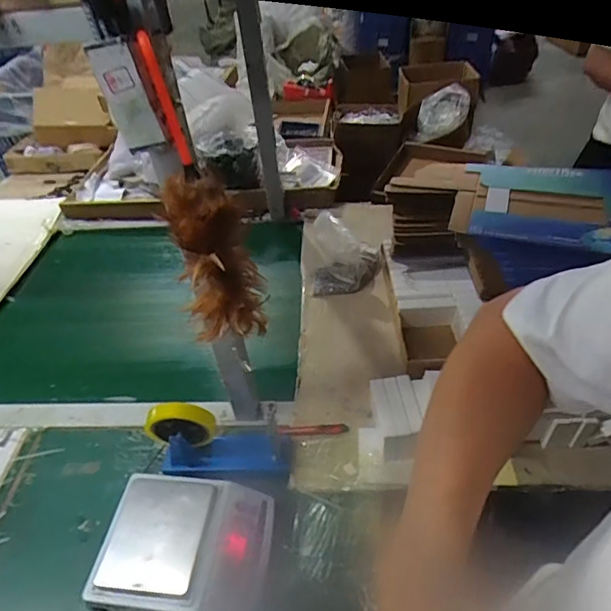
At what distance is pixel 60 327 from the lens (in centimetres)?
115.7

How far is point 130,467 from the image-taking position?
2.646 feet

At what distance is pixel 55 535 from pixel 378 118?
90.51 inches

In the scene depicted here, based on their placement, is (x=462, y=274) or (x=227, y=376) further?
(x=462, y=274)

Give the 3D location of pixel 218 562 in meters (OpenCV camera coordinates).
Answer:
(-0.117, 0.347, 0.646)

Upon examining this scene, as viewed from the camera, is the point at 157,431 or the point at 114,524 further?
the point at 157,431

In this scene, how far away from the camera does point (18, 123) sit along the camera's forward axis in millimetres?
2294

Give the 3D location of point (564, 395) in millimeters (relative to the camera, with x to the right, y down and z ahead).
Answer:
(188, 65, 347)

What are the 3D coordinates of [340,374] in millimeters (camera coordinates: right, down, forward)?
(66, 132, 915)

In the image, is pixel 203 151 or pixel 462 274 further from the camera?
pixel 203 151

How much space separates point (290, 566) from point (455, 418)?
463 millimetres

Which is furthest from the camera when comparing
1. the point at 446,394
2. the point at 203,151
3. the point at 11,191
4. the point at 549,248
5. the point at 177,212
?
the point at 11,191

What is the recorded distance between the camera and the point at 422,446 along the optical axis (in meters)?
0.319

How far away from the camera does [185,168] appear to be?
1.639ft

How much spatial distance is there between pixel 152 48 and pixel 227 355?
0.444 m

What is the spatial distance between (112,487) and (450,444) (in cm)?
65.9

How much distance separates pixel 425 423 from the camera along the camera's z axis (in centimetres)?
33.0

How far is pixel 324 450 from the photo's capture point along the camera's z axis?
79.2 cm

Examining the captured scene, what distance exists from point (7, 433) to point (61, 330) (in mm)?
324

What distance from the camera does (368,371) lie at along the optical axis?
3.013 feet

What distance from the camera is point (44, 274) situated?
129.8cm

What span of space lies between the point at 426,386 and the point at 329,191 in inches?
30.80

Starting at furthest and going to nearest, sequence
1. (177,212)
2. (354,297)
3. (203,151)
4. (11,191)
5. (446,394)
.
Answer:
(11,191), (203,151), (354,297), (177,212), (446,394)
